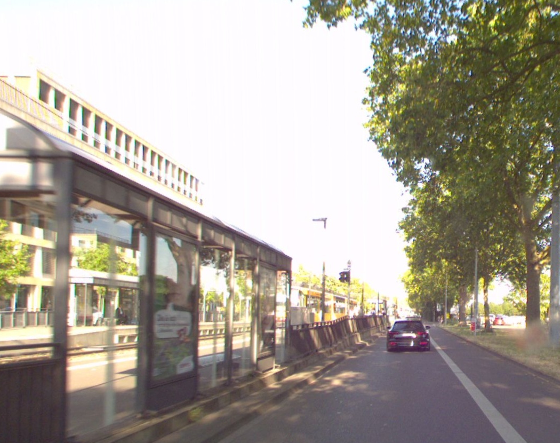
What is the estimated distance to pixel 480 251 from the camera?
3750 centimetres

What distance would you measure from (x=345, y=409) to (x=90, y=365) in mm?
5764

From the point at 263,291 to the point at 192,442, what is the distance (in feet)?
16.7

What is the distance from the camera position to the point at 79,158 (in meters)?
5.34

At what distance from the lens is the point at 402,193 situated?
1241cm

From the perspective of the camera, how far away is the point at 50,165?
17.1 ft

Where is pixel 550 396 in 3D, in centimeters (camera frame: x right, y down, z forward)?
(480, 301, 811)

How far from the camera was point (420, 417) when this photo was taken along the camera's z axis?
6.94 meters

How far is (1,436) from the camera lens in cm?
420

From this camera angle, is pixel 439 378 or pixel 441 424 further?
pixel 439 378

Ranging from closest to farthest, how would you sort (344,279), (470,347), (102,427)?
(102,427) → (470,347) → (344,279)

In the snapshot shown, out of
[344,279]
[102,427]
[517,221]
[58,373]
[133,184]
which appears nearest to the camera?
[58,373]

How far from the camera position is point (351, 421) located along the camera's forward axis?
6.83m

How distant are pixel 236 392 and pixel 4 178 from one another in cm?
466

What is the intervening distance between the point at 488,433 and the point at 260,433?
289 cm

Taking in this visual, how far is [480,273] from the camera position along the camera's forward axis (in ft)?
120

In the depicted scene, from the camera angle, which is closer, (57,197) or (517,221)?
(57,197)

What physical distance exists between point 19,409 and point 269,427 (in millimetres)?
3209

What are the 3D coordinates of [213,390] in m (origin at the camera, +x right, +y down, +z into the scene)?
(-0.96, 2.55, 8.06)

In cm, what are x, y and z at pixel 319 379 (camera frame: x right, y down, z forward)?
(94, 366, 1194)

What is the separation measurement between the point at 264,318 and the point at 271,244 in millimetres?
2213

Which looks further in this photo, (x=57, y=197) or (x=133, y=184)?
(x=133, y=184)

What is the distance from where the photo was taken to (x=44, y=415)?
4597mm
